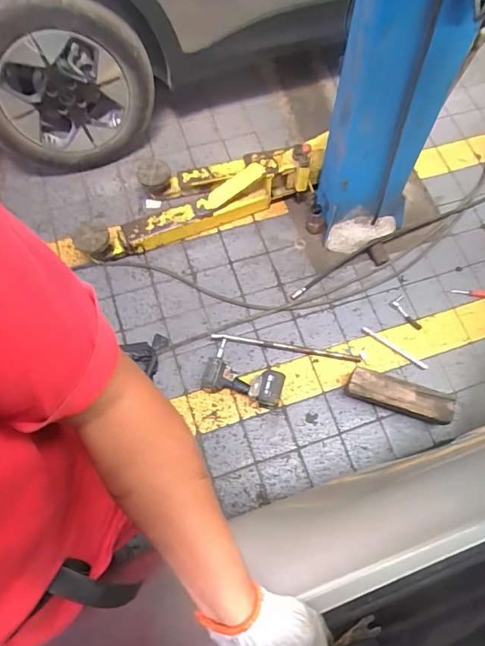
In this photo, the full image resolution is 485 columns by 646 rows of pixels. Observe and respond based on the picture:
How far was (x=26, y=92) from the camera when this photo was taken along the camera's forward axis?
1812 mm

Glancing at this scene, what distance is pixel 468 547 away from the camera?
1.360 feet

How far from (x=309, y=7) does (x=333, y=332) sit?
132.3 centimetres

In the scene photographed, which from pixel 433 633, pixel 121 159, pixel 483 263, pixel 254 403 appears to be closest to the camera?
pixel 433 633

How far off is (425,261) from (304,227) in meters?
0.513

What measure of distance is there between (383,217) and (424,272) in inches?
10.47

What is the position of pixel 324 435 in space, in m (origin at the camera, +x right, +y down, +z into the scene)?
(0.290, 0.395, 1.407)

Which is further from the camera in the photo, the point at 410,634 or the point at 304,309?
the point at 304,309

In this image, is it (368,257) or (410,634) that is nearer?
(410,634)

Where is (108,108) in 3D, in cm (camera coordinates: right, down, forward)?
(-55.7, -90.2, 198.4)

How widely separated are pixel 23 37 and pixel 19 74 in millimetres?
126

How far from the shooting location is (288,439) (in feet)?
4.635

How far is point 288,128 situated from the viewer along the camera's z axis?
210.0cm

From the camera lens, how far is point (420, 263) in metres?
1.646

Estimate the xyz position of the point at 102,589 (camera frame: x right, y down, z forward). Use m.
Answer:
(-0.133, 0.257, 0.390)

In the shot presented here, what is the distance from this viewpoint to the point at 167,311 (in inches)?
66.36

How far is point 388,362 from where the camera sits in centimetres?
149.7

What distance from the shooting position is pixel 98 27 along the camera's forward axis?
175.9 centimetres

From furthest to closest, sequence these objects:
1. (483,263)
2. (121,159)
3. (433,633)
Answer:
(121,159), (483,263), (433,633)

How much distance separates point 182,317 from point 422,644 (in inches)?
54.15

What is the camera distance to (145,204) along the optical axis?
1984 mm

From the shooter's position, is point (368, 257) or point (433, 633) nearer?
point (433, 633)

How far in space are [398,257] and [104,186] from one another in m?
1.341
